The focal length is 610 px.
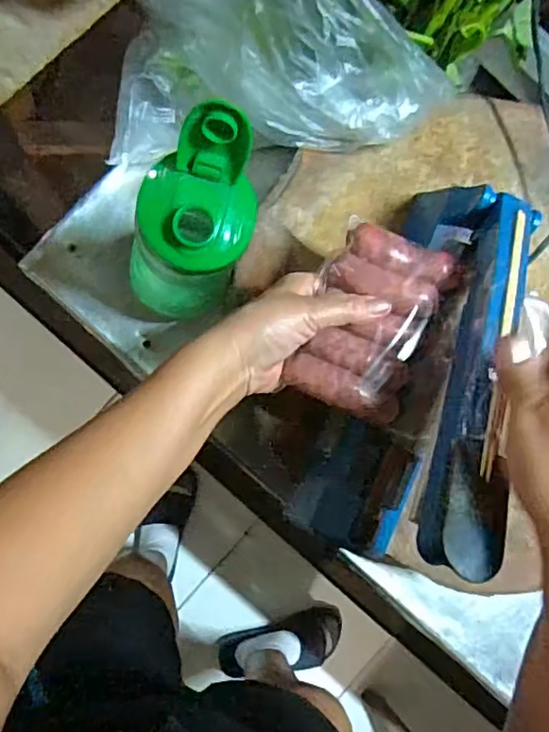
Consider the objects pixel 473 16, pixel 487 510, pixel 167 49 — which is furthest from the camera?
pixel 167 49

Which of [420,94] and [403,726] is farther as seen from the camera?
[403,726]

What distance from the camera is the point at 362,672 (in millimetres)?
1265

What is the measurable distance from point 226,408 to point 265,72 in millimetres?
279

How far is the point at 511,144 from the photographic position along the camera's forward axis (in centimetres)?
55.3

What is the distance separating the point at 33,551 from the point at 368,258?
0.949 feet

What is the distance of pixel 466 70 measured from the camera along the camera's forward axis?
0.593 meters

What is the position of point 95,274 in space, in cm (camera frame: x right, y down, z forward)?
(-17.4, -8.8, 58.1)

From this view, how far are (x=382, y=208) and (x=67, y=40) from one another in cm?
28.1

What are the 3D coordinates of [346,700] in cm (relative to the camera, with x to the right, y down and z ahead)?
(15.0, 70.6, 126.7)

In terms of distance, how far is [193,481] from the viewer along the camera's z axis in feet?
4.007

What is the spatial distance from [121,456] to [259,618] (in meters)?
0.991

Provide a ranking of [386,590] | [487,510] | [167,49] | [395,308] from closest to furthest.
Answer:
[487,510] → [395,308] → [167,49] → [386,590]

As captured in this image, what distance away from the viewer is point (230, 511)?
124.4cm

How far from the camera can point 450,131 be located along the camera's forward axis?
545 mm

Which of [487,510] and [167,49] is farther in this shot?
[167,49]

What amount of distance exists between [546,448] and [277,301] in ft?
0.613

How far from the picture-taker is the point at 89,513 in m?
0.333

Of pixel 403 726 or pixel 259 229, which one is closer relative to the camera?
pixel 259 229

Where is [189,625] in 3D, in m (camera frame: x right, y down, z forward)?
(-0.173, 0.527, 1.203)

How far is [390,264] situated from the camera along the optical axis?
43.2cm

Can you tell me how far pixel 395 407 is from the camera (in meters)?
0.433

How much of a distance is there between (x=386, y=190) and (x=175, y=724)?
469mm
